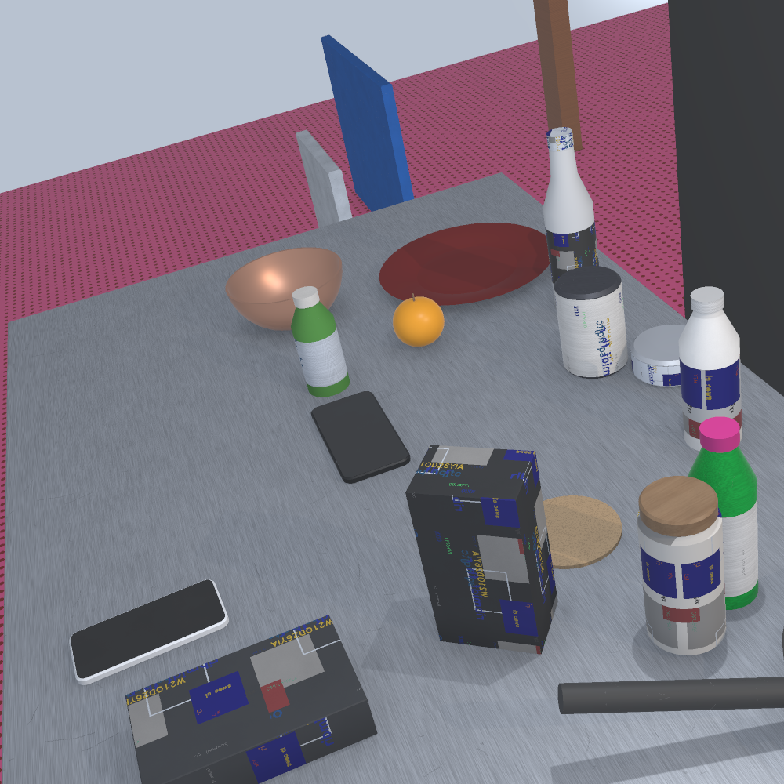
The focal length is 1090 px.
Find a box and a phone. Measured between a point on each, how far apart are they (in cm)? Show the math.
Box: at (252, 712), depth: about 86.0 cm
Phone: at (360, 437), depth: about 121.5 cm
Gap across the image: about 21.7 cm
Depth gap = 121.5 - 86.0 = 35.5 cm
Distance = sqrt(gap across the image^2 + depth gap^2) = sqrt(21.7^2 + 35.5^2) = 41.6 cm
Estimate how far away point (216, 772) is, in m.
0.831
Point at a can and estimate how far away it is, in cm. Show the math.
Position in the image: (591, 321)
Edges: (586, 267), (596, 377)
Size in the image = sqrt((596 - 586)^2 + (377 - 267)^2) = 110 px
Physical size: about 12.5 cm
Depth = focal length * physical size / size in the image = 1090 * 12.5 / 110 = 123.9 cm
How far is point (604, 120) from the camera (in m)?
4.551
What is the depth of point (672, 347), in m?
1.196
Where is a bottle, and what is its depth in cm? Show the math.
Position in the image: (568, 210)
Edges: (544, 220), (594, 214)
Size in the image = sqrt((594 - 544)^2 + (220 - 214)^2) = 50 px
Physical size: about 5.9 cm
Depth = focal length * physical size / size in the image = 1090 * 5.9 / 50 = 128.6 cm
